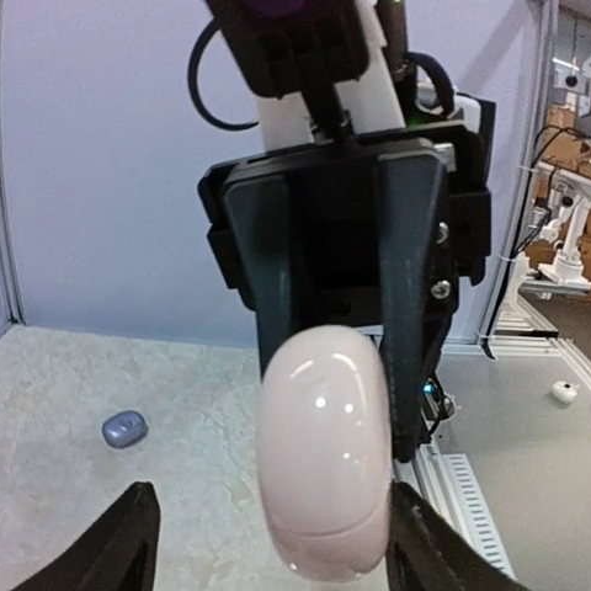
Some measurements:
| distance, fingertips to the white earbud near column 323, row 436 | 3 centimetres |
